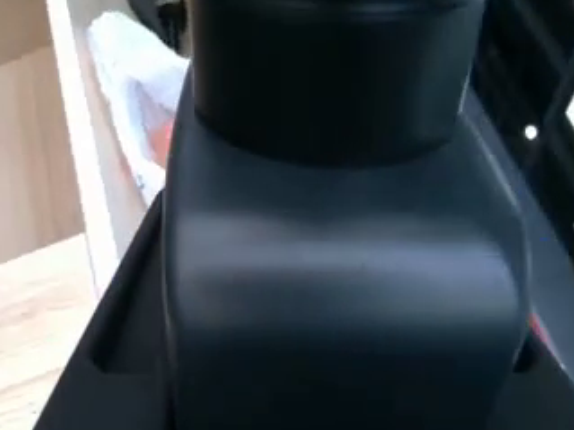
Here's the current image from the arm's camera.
Q1. In terms of distance from the camera, by what margin does the surface at (15, 231) exceed the surface at (90, 247)?
A1. 64.3 centimetres

Q2. Estimate the distance between the camera and the surface at (36, 20).
A2. 116.8 centimetres

Q3. Which is nearer to the camera, would you say: the surface at (24, 198) or the surface at (38, 367)?
A3. the surface at (38, 367)

Q4. Estimate depth: the surface at (20, 414).
A4. 35.3 centimetres

Q5. How far is the surface at (40, 312) from me, looking through this camera?
A5. 37.9 centimetres

Q6. From the surface at (36, 20), how far is the surface at (40, 312)?
A6. 97.3 centimetres

Q7. Let me check the distance from the surface at (15, 231) to the surface at (38, 367).
A7. 75.3 centimetres

